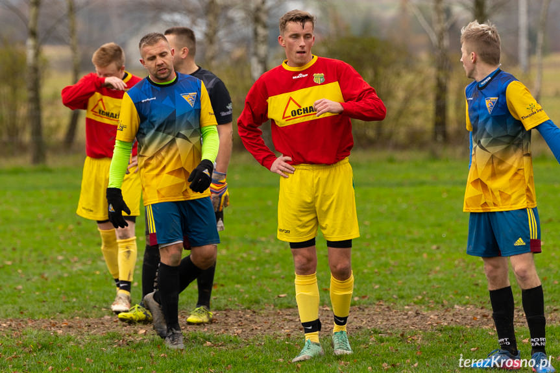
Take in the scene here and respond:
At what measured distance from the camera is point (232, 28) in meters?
63.2

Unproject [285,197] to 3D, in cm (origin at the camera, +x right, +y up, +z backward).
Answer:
(5, -9, -1084)

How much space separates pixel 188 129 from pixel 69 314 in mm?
3695

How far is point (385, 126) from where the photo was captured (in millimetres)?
41719

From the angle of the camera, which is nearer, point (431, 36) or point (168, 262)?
point (168, 262)

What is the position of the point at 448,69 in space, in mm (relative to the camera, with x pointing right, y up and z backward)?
(4903, 3408, -40750)

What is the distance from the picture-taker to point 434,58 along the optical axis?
136 feet

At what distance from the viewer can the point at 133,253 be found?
14.6 m

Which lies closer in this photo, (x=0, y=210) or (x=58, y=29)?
(x=0, y=210)

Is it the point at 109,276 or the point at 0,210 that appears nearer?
the point at 109,276

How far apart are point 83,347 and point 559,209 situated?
15.3 meters

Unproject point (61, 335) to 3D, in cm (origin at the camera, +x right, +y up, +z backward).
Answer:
(-195, -133, -1247)

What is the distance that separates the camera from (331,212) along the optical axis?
1061 centimetres

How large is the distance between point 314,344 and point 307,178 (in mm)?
1300

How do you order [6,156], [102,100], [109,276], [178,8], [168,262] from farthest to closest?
1. [178,8]
2. [6,156]
3. [109,276]
4. [102,100]
5. [168,262]

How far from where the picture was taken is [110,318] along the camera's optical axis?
13969mm

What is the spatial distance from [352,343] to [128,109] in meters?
2.69

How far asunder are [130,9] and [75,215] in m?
35.1

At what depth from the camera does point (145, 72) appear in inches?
2901

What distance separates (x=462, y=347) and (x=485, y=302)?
3.40 metres

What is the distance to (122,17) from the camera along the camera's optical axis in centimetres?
6450

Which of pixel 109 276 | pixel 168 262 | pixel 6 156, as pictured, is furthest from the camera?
pixel 6 156

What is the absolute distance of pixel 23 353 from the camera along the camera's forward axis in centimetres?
1125
